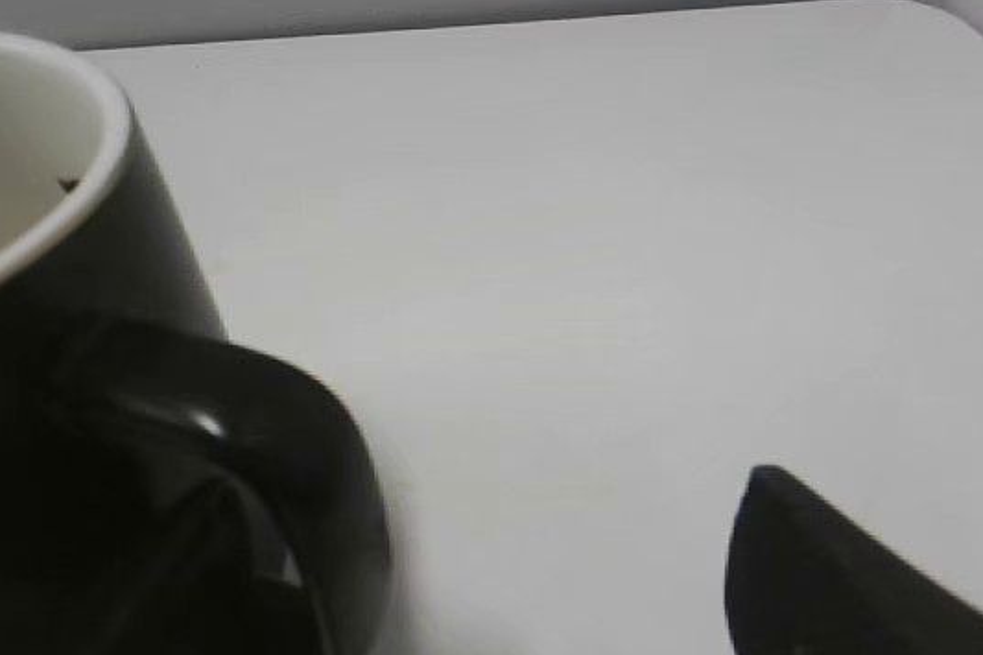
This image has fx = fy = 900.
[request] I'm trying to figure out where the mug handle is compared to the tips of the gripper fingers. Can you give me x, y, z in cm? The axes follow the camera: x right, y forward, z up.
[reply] -2.7, -3.1, 2.1
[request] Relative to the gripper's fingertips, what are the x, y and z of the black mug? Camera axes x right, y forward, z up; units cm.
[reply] -4.1, -2.8, 2.0
